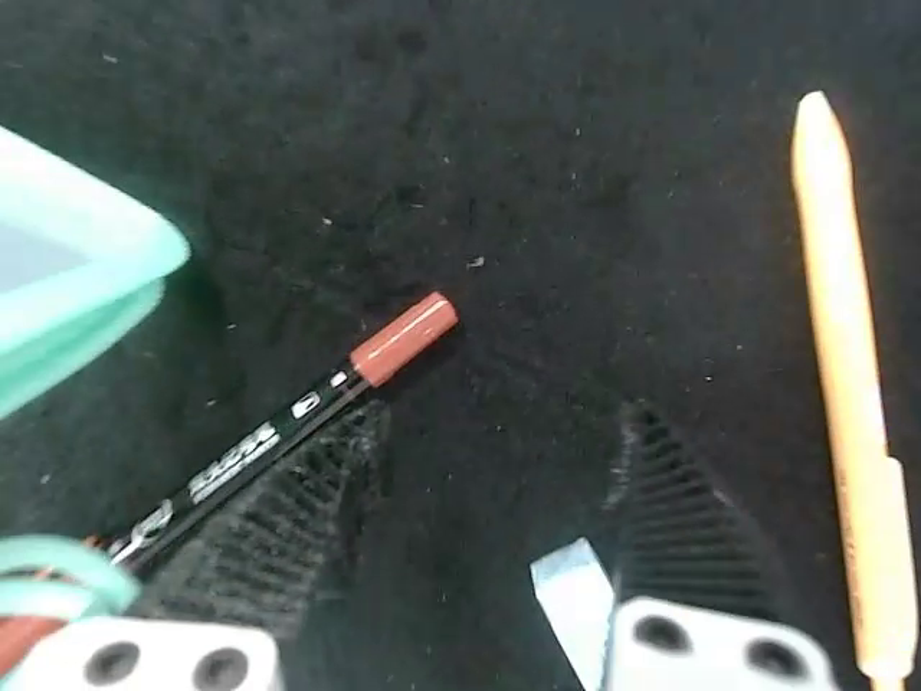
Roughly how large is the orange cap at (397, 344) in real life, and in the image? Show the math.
Physical size ≈ 2.7 cm
Edges: (359, 373), (451, 304)
Size in the image = √((451 − 359)² + (373 − 304)²) = 115 px
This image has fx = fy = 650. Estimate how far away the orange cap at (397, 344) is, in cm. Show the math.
Distance from the camera = focal length × physical size ÷ size in the image = 650 × 2.7 ÷ 115 = 15.3 cm
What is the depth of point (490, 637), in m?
0.161
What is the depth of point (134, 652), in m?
0.074
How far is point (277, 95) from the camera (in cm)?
15.9
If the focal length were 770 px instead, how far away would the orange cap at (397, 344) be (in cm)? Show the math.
Distance from the camera = focal length × physical size ÷ size in the image = 770 × 2.7 ÷ 115 = 18.1 cm
